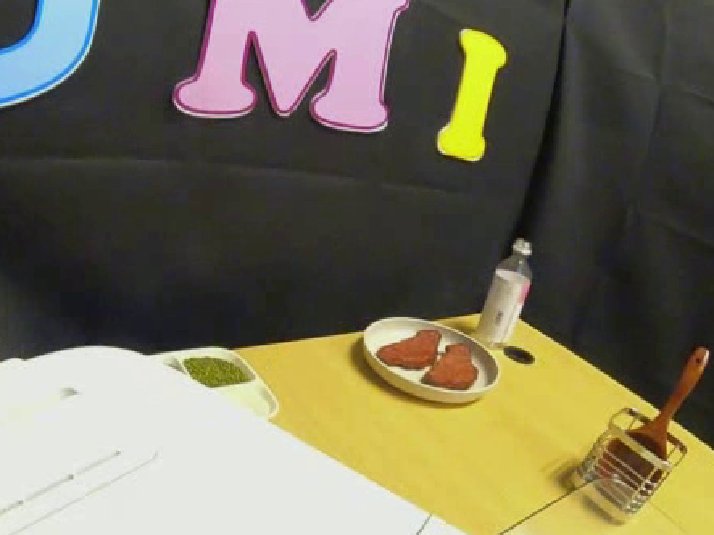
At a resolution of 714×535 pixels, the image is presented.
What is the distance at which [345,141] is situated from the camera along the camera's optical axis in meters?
0.764

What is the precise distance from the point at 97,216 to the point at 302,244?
0.318 m

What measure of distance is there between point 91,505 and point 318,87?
26.47 inches

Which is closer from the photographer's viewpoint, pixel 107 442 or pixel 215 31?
pixel 107 442

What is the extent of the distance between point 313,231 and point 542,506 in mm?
533

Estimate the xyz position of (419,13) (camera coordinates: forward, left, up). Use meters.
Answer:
(0.771, -0.134, 0.479)

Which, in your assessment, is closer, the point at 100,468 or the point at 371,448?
the point at 100,468

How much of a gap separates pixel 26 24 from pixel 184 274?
415 mm

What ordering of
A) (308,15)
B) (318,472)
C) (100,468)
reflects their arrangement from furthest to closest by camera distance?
(308,15)
(318,472)
(100,468)

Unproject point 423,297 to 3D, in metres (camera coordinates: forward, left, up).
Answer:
(1.035, -0.134, -0.065)

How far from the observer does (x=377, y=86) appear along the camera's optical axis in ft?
2.519

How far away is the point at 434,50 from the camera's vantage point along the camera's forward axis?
0.822 m

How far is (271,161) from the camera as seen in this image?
690mm

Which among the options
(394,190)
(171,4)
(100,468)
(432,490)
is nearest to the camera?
(100,468)

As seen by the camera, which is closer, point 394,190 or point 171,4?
point 171,4

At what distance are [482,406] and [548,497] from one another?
7.20 inches

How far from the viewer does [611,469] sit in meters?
0.496

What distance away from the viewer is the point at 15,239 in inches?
19.25

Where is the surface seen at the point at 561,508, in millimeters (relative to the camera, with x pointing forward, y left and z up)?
(488, -247, -282)

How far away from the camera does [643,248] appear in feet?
3.735

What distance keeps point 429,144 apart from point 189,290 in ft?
1.673

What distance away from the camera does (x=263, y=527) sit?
0.548 feet

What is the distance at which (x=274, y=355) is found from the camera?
0.673 meters
